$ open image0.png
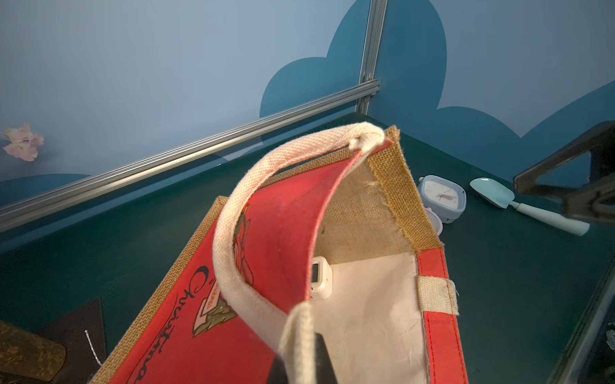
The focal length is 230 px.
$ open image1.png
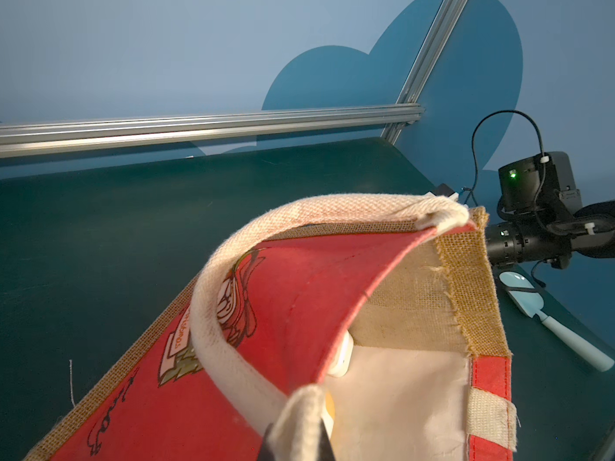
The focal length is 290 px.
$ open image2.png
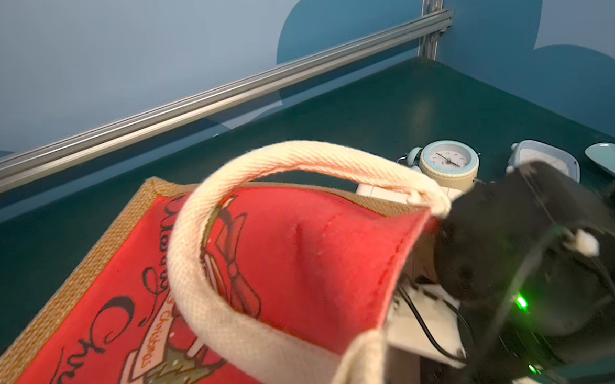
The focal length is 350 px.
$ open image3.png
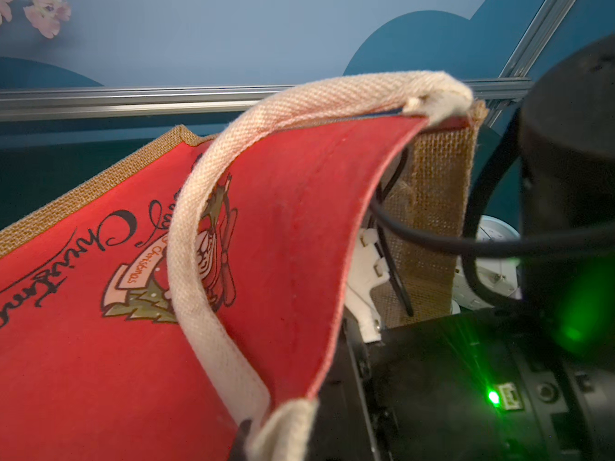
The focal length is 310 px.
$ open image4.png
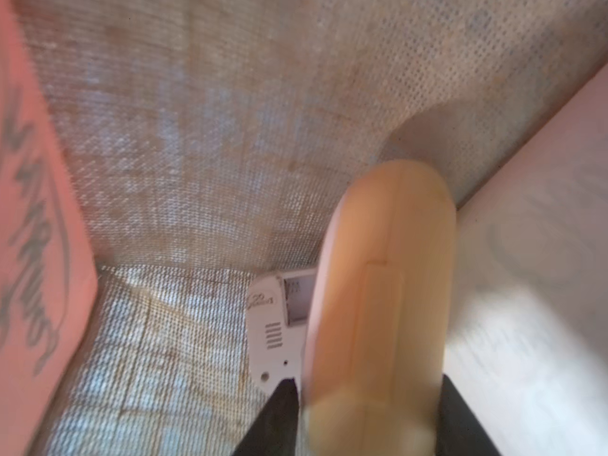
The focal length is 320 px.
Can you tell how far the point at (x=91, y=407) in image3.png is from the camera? Around 12.8 centimetres.
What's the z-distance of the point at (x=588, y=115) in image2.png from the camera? 62.7 centimetres, roughly.
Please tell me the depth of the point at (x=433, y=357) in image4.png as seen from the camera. Close to 7.5 centimetres.
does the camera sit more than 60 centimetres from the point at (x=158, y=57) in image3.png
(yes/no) No.
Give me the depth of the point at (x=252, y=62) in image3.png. Looks like 49.6 centimetres.
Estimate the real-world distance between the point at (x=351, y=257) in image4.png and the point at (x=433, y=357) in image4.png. Somewhere around 3.1 centimetres.
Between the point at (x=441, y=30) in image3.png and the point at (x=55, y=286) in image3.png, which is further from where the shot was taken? I'd go with the point at (x=441, y=30) in image3.png.
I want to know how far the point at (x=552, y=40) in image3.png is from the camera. 64.4 centimetres, roughly.
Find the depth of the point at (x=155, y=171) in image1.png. The camera is 51.8 centimetres from the point at (x=155, y=171) in image1.png.
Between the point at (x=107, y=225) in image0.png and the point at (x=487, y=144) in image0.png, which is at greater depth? The point at (x=487, y=144) in image0.png sits farther back.
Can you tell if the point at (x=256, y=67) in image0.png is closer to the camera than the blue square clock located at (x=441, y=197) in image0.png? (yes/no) No.
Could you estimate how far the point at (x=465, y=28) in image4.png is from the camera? Looks like 7.5 centimetres.
